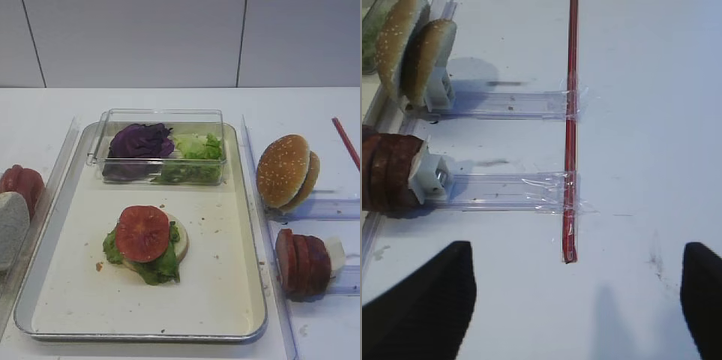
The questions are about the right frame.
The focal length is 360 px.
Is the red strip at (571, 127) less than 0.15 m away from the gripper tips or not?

No

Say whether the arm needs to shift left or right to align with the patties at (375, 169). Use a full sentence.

In the photo, the patties at (375, 169) is found to the left of the gripper.

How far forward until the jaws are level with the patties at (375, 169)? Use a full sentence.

For the fingertips to be even with the patties at (375, 169), the arm must advance 15.7 cm.

